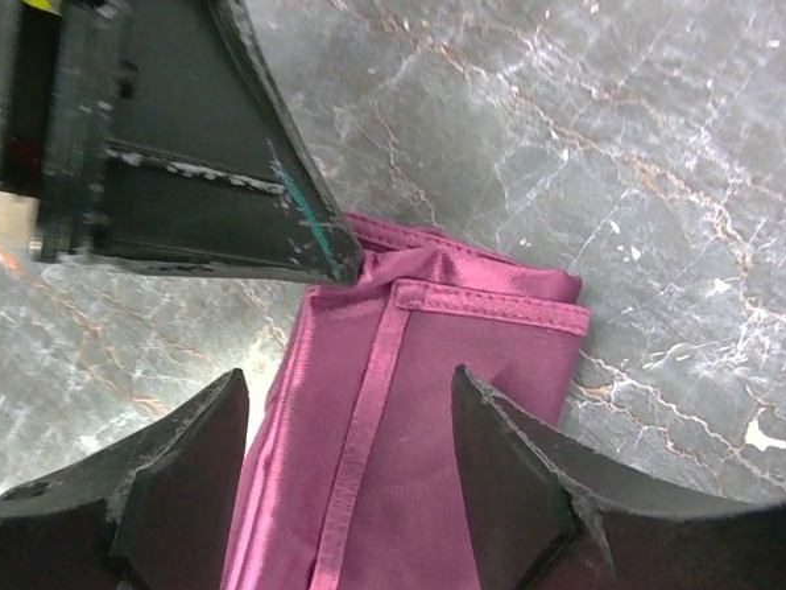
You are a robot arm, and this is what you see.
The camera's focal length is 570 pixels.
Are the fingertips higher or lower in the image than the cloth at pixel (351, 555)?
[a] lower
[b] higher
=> b
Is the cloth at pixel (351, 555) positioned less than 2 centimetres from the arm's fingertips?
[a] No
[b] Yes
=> a
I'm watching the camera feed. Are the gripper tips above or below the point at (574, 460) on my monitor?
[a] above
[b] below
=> a
